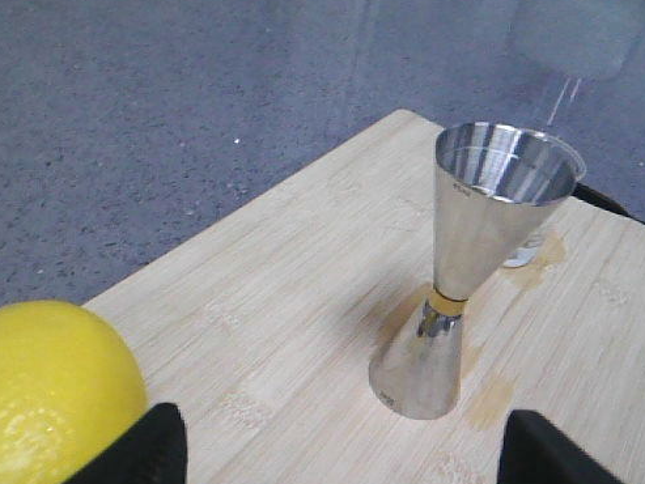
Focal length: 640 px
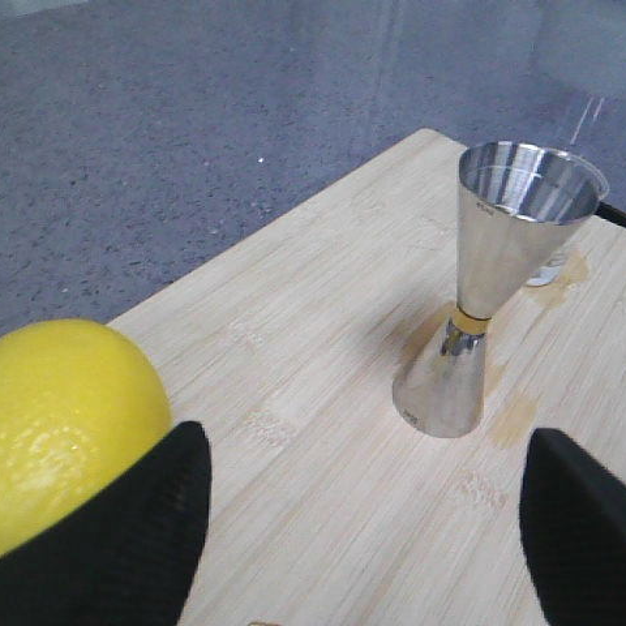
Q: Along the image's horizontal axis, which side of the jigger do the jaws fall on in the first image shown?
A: left
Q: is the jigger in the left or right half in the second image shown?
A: right
